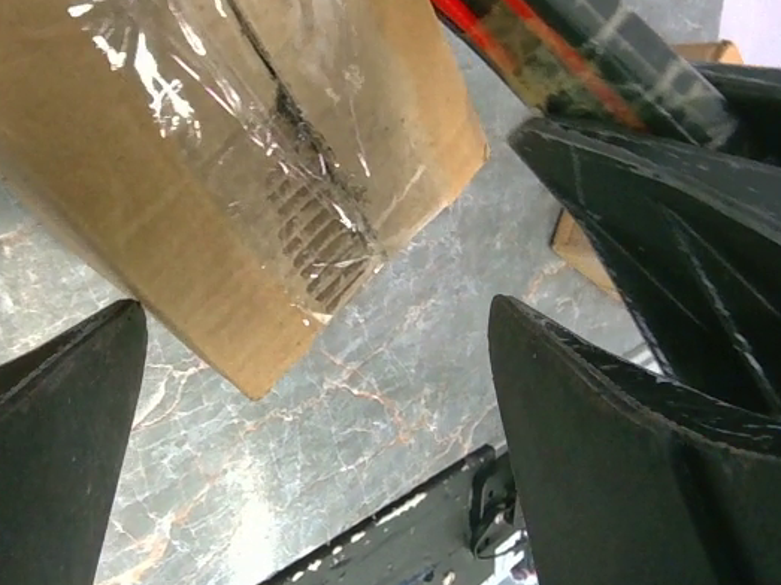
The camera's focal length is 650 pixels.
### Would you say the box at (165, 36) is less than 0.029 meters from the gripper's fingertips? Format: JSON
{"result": false}

